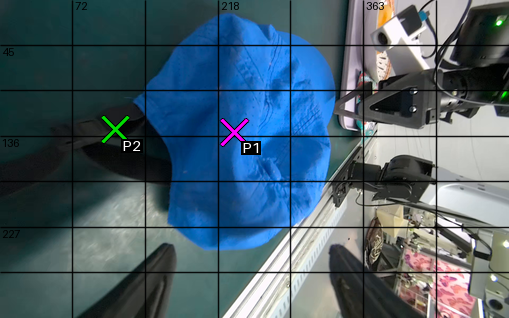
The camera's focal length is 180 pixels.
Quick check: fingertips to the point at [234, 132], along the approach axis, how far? 32 millimeters
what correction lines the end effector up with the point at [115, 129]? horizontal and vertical left 88 millimeters; up 49 millimeters
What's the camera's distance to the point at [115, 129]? 116 millimeters
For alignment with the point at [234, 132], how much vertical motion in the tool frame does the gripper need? up 53 millimeters
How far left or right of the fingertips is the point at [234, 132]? left 10 millimeters
